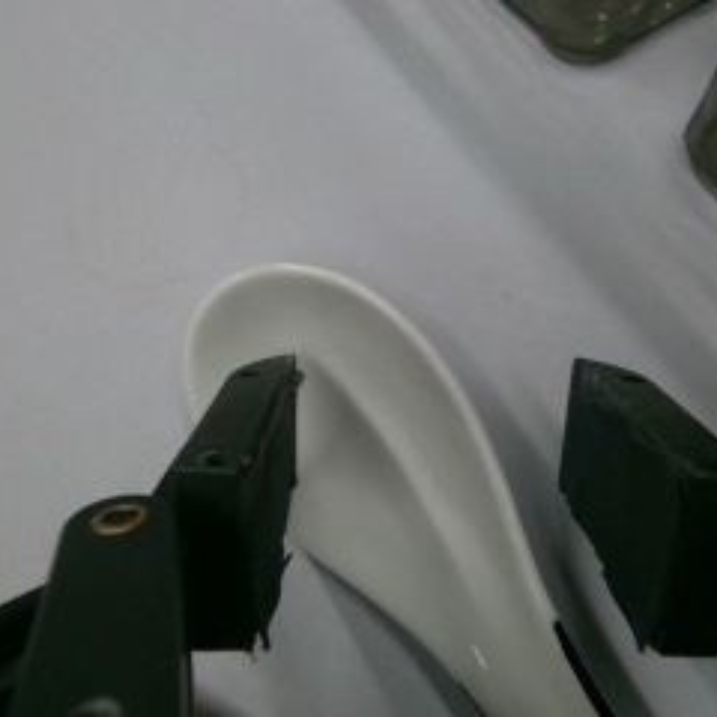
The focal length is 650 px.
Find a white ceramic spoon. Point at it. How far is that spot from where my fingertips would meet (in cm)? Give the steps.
Where the fingertips would meet: pixel (418, 396), depth ≈ 11.2 cm
White ceramic spoon: pixel (377, 434), depth ≈ 9.3 cm
Forward = object depth - fingertip depth = 9.3 - 11.2 = -1.9 cm
Right of the fingertips ≈ -0.7 cm
Down from the fingertips ≈ 0.4 cm
Total distance = sqrt(forward^2 + right^2 + down^2) = sqrt((-1.9)^2 + (-0.7)^2 + 0.4^2) = 2.1 cm
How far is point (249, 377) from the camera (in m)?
0.086
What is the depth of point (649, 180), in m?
0.128
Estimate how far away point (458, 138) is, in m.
0.137
